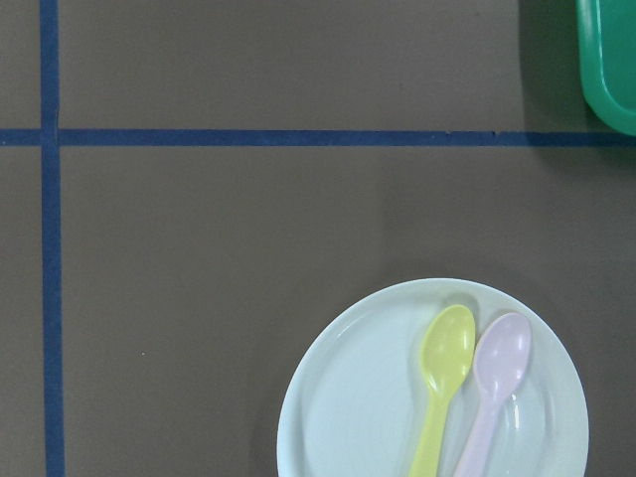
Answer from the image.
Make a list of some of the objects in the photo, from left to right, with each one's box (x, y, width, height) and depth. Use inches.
white plate: [277, 278, 311, 199], 10.6 in
yellow spoon: [408, 305, 67, 172], 10.5 in
light purple spoon: [454, 313, 78, 164], 10.6 in
green plastic tray: [577, 0, 59, 135], 11.9 in

